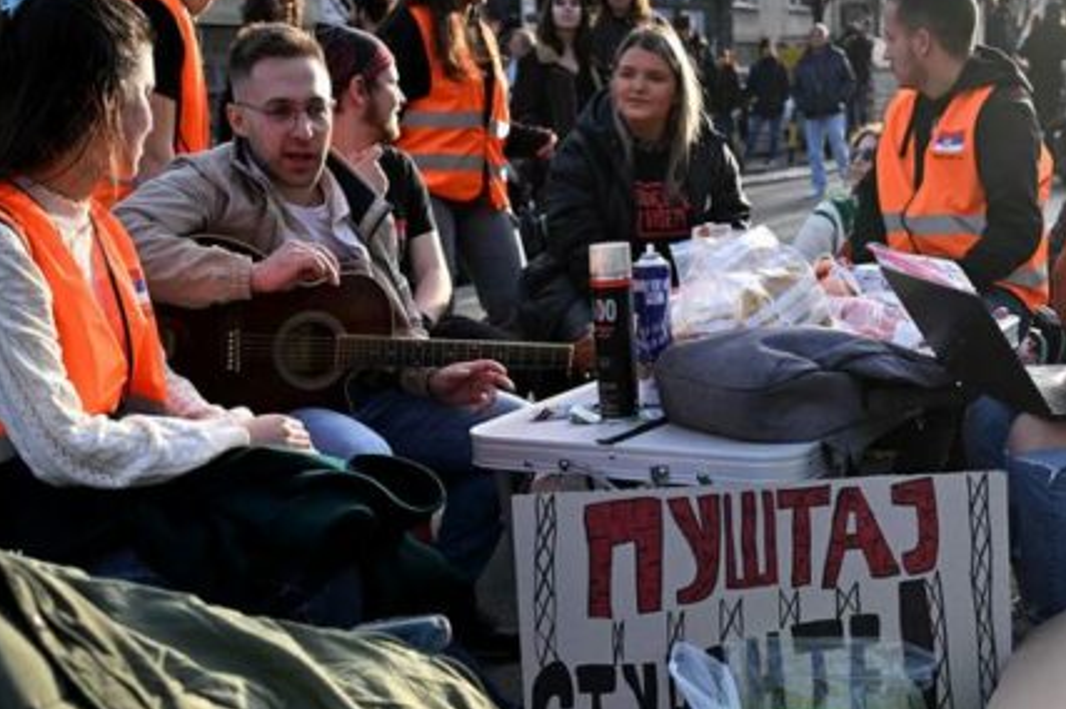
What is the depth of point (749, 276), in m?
2.88
